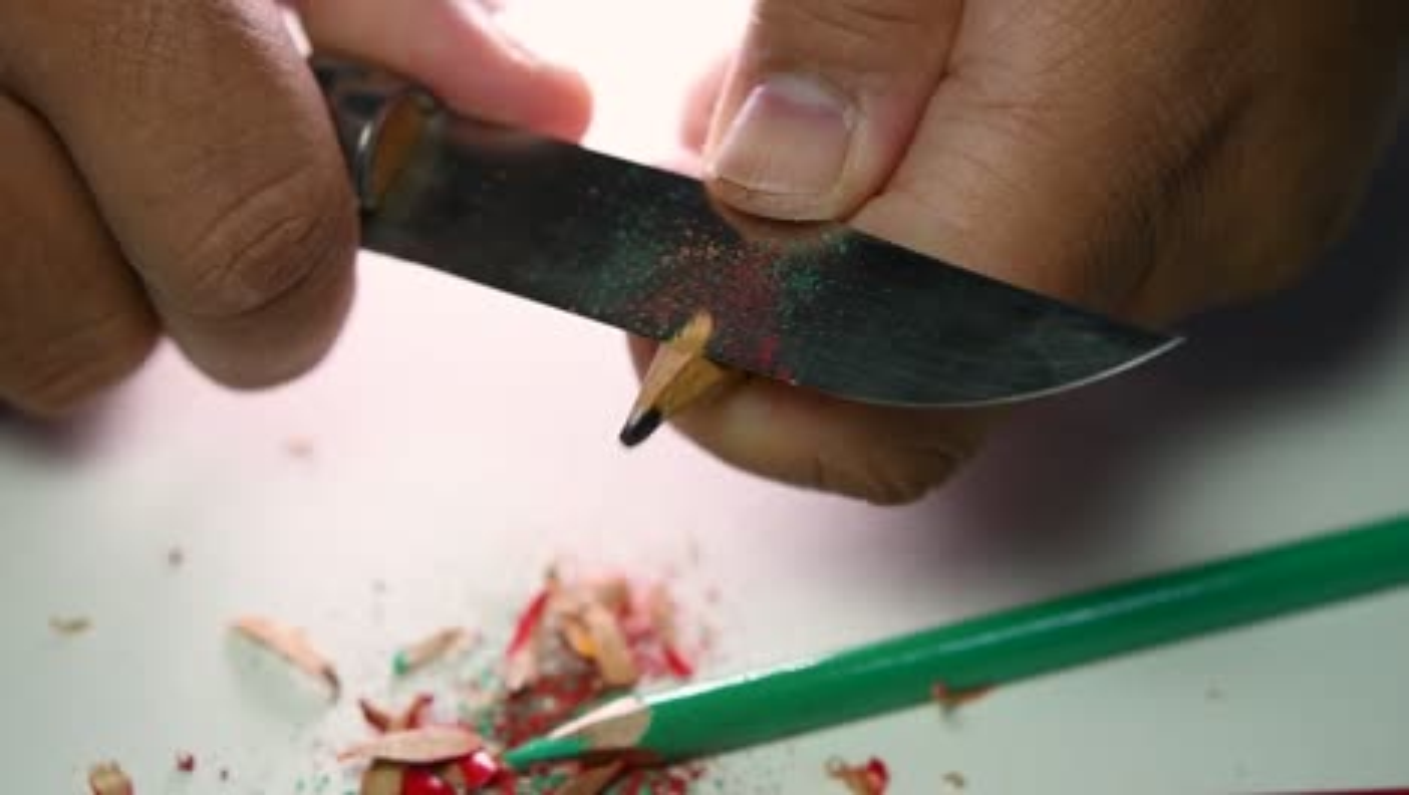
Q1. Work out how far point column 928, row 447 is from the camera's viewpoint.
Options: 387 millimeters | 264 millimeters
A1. 264 millimeters

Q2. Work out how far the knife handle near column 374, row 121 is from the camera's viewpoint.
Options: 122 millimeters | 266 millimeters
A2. 266 millimeters

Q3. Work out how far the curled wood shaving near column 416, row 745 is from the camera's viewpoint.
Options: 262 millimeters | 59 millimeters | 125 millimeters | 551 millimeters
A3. 262 millimeters

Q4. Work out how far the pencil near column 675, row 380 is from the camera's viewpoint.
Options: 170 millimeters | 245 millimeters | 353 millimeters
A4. 245 millimeters

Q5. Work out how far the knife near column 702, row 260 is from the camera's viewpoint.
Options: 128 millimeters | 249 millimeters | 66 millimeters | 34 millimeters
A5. 249 millimeters

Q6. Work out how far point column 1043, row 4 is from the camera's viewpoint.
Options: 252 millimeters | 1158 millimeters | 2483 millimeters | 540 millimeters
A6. 252 millimeters

